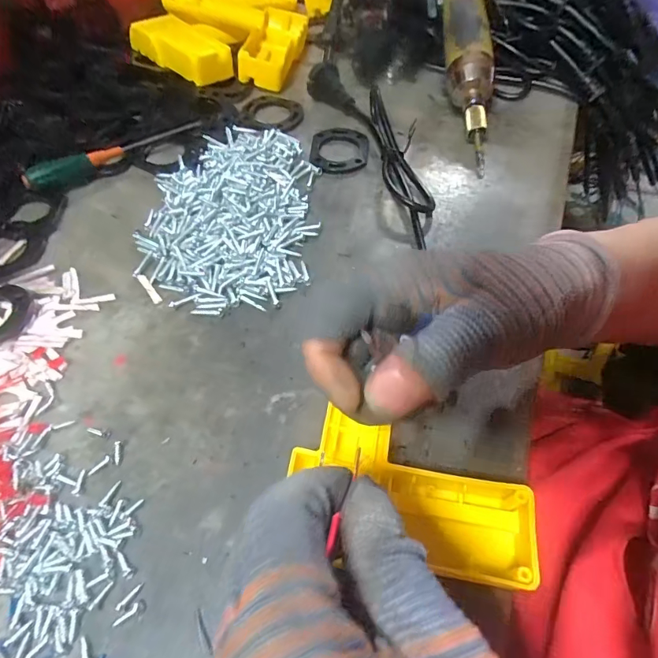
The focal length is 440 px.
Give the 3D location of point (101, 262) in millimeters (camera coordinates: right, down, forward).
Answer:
(-166, -49, 326)

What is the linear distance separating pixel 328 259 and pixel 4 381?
0.719ft

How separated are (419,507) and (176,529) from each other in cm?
12.4

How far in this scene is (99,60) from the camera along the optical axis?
16.80 inches

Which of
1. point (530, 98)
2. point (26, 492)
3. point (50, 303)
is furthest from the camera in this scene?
point (530, 98)

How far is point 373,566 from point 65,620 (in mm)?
167

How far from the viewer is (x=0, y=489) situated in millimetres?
233

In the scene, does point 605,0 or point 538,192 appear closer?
point 538,192

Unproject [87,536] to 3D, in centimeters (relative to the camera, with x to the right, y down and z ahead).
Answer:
(-12.1, 10.4, 22.2)

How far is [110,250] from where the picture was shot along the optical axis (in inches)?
13.00

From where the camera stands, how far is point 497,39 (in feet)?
1.354

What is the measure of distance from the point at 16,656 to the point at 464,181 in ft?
1.314

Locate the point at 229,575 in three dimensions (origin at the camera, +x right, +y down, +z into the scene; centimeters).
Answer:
(-4.8, 11.9, 21.2)

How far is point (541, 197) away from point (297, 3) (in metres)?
0.396

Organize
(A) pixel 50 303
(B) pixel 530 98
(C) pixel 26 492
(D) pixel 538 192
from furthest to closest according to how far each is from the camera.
1. (B) pixel 530 98
2. (D) pixel 538 192
3. (A) pixel 50 303
4. (C) pixel 26 492

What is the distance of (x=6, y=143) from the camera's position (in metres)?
0.394

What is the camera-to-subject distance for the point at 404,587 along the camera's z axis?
121 millimetres

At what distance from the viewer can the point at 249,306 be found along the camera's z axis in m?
0.299

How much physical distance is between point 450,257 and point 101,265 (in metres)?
0.259

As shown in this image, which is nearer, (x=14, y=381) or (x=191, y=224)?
(x=14, y=381)

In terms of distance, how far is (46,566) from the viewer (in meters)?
0.213

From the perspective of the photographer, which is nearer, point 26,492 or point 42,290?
point 26,492

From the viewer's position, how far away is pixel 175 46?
40.6cm
